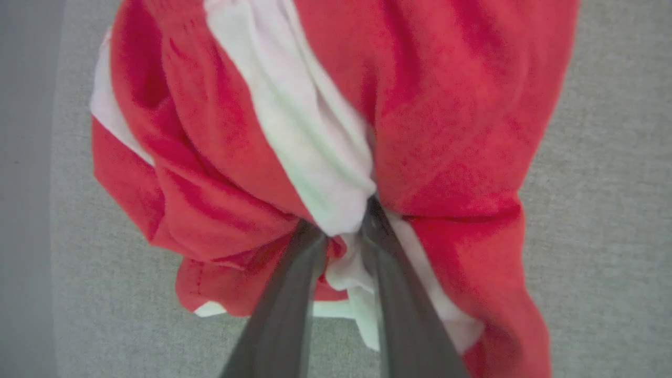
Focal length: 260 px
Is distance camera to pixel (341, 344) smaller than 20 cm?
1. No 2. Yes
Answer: 2. Yes
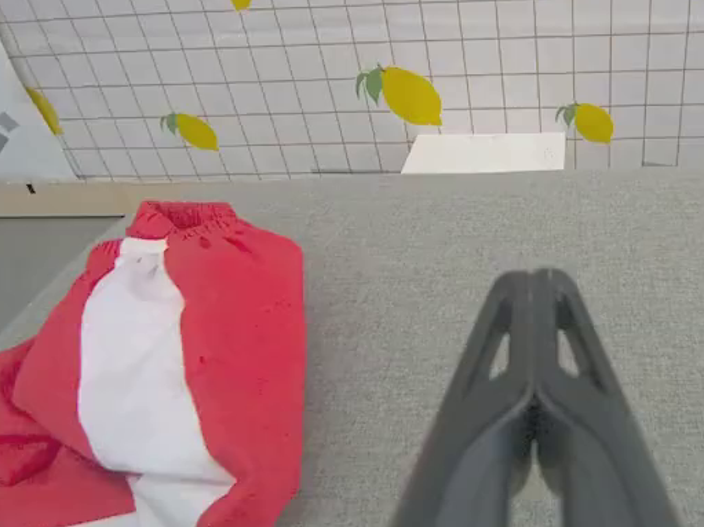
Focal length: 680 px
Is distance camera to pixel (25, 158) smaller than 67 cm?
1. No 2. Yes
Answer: 1. No
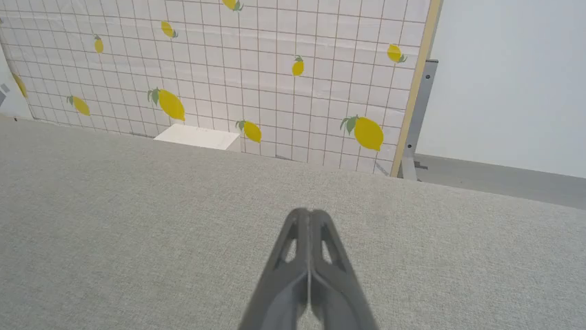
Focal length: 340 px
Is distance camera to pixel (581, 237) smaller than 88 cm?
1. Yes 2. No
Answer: 1. Yes
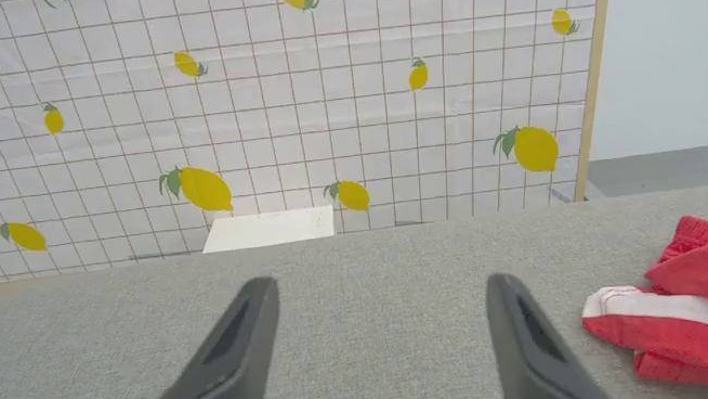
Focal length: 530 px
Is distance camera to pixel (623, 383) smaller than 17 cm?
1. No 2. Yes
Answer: 1. No
